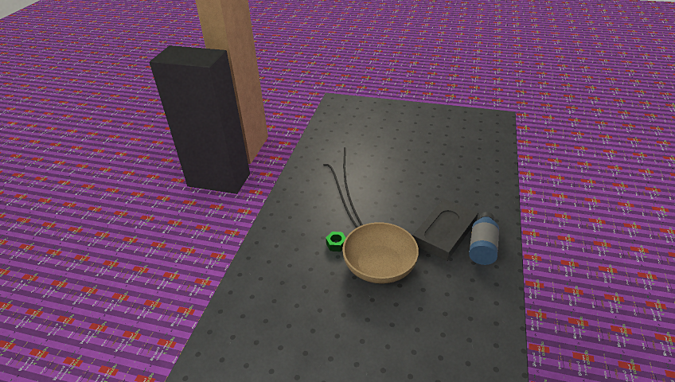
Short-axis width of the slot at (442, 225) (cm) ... 4 centimetres
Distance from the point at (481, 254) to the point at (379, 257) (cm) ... 21 centimetres
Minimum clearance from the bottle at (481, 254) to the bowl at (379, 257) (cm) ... 11 centimetres
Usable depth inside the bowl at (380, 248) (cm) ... 4 centimetres
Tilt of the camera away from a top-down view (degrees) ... 50°
